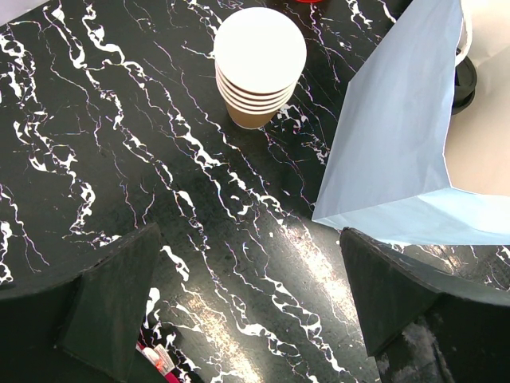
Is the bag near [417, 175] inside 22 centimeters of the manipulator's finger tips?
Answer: Yep.
